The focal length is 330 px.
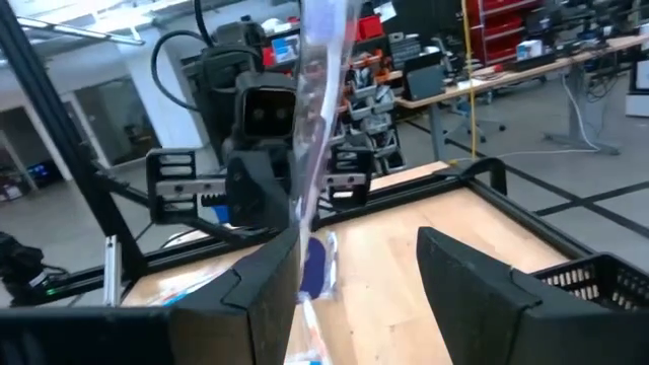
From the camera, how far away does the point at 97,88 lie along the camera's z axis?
457.7 centimetres

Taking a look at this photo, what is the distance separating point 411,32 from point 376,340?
4.865 m

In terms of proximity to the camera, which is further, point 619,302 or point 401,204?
point 401,204

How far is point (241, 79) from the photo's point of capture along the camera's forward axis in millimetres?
273

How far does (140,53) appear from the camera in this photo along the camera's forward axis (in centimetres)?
463.4

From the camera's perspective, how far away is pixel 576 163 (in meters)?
2.469

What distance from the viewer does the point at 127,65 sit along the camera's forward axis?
4.650m

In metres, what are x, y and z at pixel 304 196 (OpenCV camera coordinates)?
(-0.012, 0.006, 0.189)

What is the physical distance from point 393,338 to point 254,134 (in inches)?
11.28

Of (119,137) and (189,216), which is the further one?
(119,137)

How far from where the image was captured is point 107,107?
4.665 metres

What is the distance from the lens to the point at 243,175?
242 mm

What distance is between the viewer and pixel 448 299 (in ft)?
0.278

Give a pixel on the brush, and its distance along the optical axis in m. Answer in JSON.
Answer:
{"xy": [329, 89], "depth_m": 0.163}

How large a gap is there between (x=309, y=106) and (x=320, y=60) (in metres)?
0.024

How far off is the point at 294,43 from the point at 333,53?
7.291 ft

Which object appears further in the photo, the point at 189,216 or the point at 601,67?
the point at 601,67

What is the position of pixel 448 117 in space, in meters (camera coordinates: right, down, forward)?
(1.574, -0.869, 4.213)
